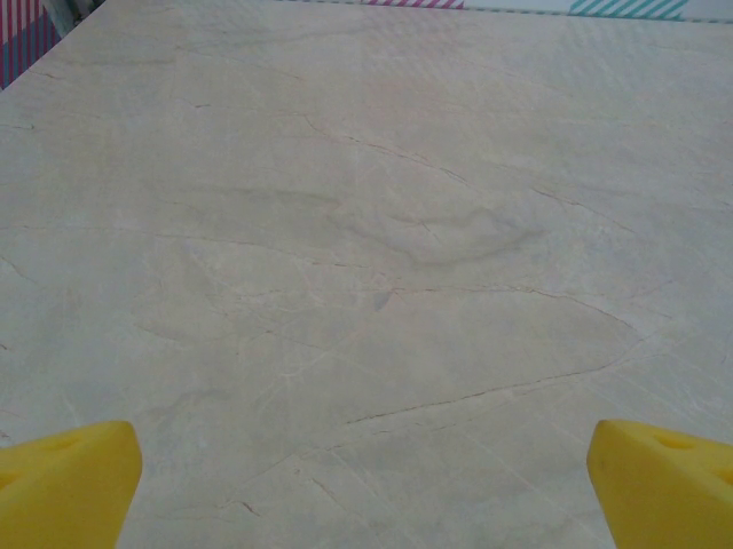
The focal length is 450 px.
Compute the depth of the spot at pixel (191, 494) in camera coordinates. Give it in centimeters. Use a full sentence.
From the lens, the spot at pixel (191, 494) is about 13.9 centimeters away.
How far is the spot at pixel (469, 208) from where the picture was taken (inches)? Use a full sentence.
The camera is separated from the spot at pixel (469, 208) by 8.5 inches.
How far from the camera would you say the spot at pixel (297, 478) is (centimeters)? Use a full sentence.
From where the picture was taken, the spot at pixel (297, 478) is about 14.2 centimeters away.
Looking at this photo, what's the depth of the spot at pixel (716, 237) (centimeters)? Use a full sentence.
The estimated depth of the spot at pixel (716, 237) from the camera is 20.4 centimeters.
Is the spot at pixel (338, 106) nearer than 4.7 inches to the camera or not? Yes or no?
no
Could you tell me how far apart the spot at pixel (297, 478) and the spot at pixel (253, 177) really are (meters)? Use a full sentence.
In the real scene, the spot at pixel (297, 478) and the spot at pixel (253, 177) are separated by 0.149 meters, point to point.
